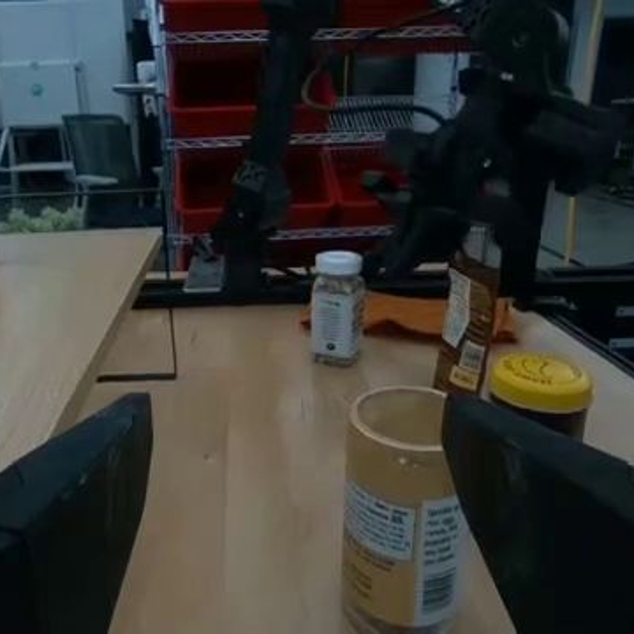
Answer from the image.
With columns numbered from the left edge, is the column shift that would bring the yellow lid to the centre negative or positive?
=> negative
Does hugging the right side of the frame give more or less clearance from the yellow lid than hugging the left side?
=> less
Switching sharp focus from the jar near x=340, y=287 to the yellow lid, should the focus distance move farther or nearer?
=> nearer
